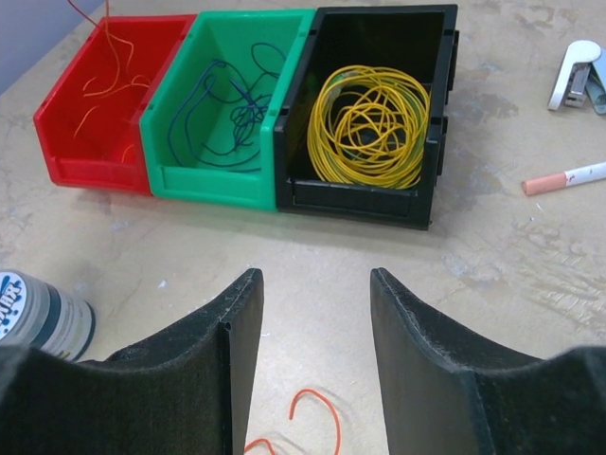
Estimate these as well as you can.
Is it more than 10 cm in a straight line from the gripper's fingertips to the black bin near (397, 37)? (Y/N)
Y
Should the robot move its gripper left or right to line up with the green bin near (207, 120)?
Left
Take the black bin near (397, 37) as the reference point: in the frame, is the green bin near (207, 120) up or down from it?
Down
